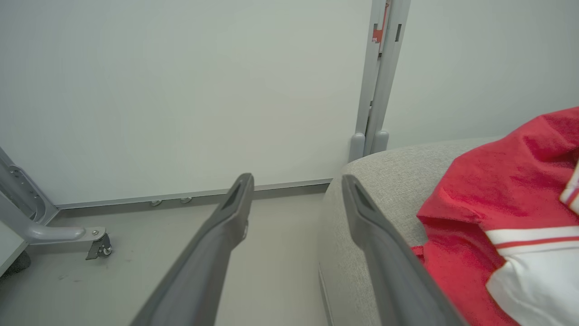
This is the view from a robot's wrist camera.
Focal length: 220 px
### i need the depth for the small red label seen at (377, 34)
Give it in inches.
about 19.0 inches

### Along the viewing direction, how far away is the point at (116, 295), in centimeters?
about 51.9 centimeters

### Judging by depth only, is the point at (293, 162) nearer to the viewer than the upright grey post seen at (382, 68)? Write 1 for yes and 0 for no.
0

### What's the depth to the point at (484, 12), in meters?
about 0.459 meters

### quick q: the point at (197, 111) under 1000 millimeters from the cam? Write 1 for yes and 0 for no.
1

